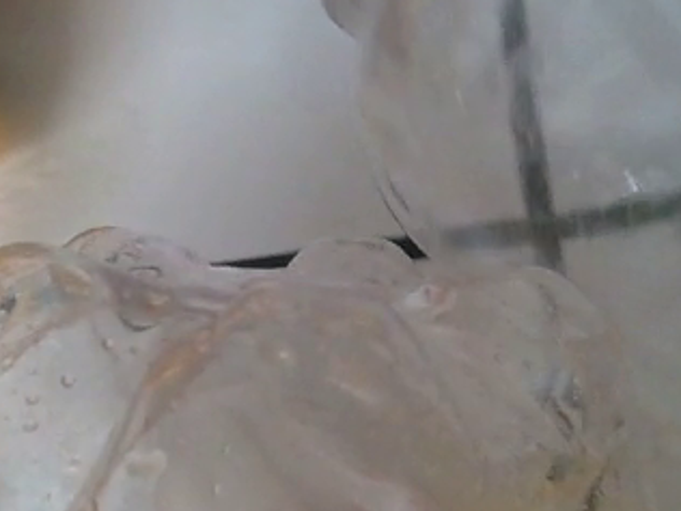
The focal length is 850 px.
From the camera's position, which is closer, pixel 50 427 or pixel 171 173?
pixel 50 427

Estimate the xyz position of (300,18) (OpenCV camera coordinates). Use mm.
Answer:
(-7, -38, 136)

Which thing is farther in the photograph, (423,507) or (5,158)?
(5,158)

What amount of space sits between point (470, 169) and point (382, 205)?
14mm

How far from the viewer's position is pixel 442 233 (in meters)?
0.130

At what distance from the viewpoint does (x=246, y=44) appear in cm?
13.7

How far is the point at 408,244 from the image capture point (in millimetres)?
130

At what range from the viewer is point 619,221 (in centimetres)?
12.6

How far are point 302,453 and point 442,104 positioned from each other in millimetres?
81

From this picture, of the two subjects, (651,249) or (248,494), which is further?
(651,249)

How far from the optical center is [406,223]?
0.430 feet

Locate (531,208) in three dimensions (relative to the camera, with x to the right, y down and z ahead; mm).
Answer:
(28, -7, 128)

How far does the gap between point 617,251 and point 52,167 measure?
0.091 metres

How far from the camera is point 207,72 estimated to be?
13.8 centimetres

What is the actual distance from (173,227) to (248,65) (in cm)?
2.9

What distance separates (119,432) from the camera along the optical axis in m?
0.062

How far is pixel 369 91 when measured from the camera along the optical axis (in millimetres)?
134

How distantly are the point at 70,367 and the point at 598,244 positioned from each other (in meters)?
0.086

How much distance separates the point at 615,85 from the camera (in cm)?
12.8

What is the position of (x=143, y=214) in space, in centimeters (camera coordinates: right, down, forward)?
(-3.2, -0.7, 13.8)
